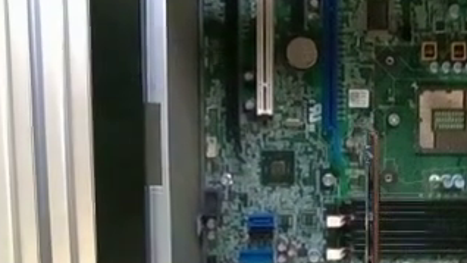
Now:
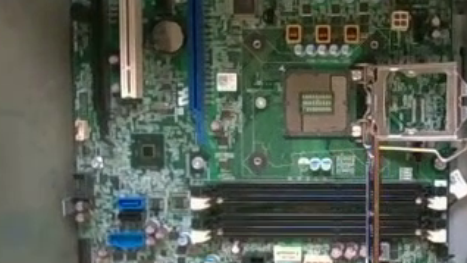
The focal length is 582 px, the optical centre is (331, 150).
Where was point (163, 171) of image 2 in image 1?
[293, 187]
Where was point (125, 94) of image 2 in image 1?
[261, 111]
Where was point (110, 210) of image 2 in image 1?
[238, 227]
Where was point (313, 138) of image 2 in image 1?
[445, 155]
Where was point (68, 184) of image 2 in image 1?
[197, 201]
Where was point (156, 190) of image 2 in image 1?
[285, 206]
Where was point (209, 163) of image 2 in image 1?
[339, 180]
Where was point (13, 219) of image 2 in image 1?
hidden
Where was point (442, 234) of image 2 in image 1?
out of view
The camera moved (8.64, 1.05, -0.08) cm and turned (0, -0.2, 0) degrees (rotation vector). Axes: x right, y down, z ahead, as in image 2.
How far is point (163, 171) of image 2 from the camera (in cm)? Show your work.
Same point in image 1: (293, 187)
Lens distortion: small
Corrected for the turn = (293, 187) rotated by (0, 0.2, 0) degrees = (295, 187)
Parallax in x = 295 − 163 = 132 px
Pixels from centre = 295 − 331 = -36 px
Depth = (focal length × move right − pixels from centre × move ahead) ÷ parallax = (582 × 8.64 − (-36) × (-0.08)) ÷ 132 = (5028.48 − 2.88) ÷ 132 = 5025.6 ÷ 132 = 38.1 cm
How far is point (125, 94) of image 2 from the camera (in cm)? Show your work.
Same point in image 1: (261, 111)
Lens distortion: small
Corrected for the turn = (261, 111) rotated by (0, 0.2, 0) degrees = (263, 111)
Parallax in x = 263 − 125 = 138 px
Pixels from centre = 263 − 331 = -68 px
Depth = (focal length × move right − pixels from centre × move ahead) ÷ parallax = (582 × 8.64 − (-68) × (-0.08)) ÷ 138 = (5028.48 − 5.44) ÷ 138 = 5023.04 ÷ 138 = 36.4 cm
